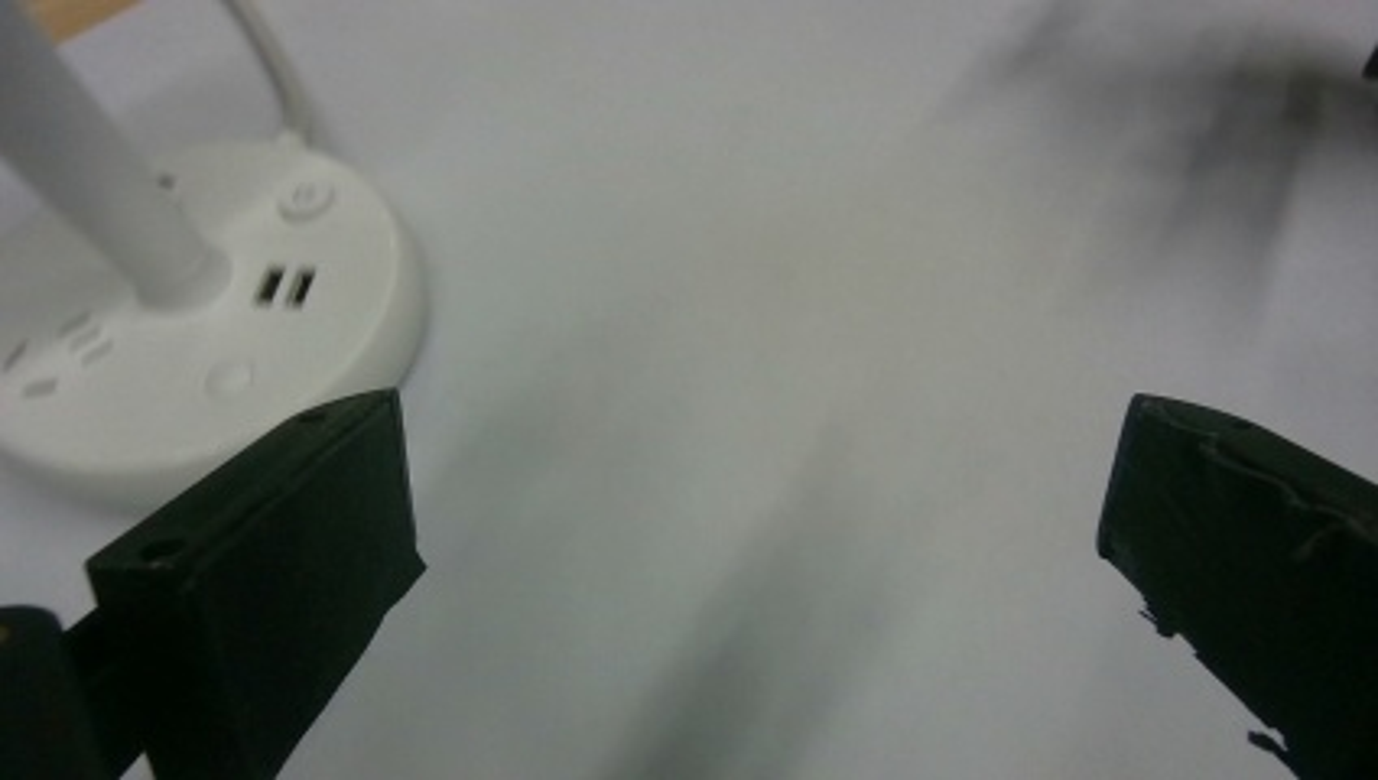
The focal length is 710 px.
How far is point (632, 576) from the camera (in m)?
0.190
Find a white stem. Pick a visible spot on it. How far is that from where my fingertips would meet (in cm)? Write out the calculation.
Where the fingertips would meet: at (749, 437), depth ≈ 11.4 cm
White stem: at (89, 160), depth ≈ 15.2 cm
Ahead = object depth - fingertip depth = 15.2 - 11.4 = 3.8 cm
Right of the fingertips ≈ -14.0 cm
Down from the fingertips ≈ -5.7 cm
Straight-line distance = √(ahead² + right² + down²) = √(3.8² + (-14.0)² + (-5.7)²) = 15.6 cm
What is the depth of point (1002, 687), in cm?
18.0
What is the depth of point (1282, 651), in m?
0.066
